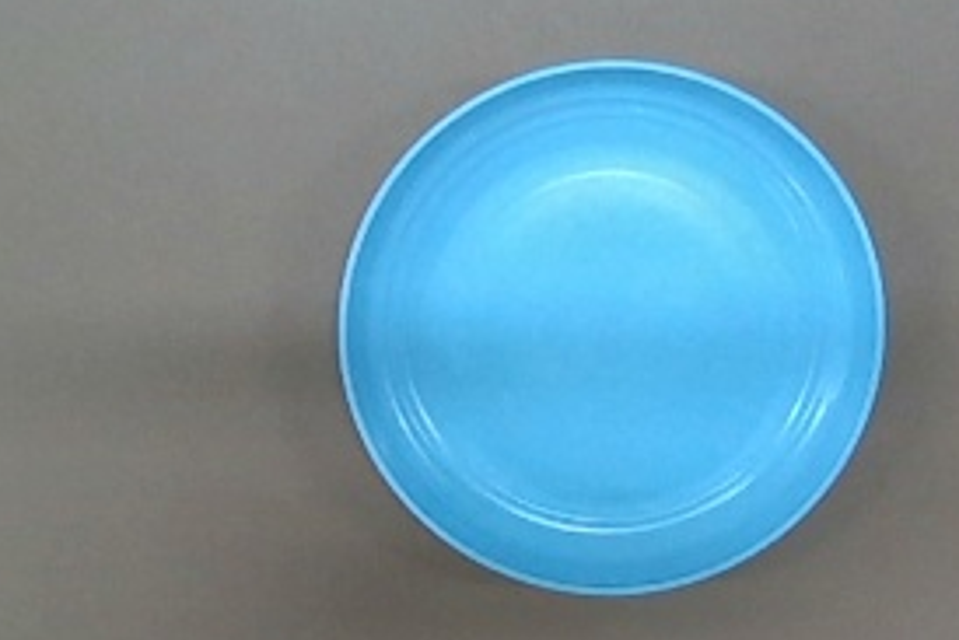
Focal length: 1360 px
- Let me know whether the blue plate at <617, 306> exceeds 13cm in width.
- Yes
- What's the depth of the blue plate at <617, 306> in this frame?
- Depth: 507mm.
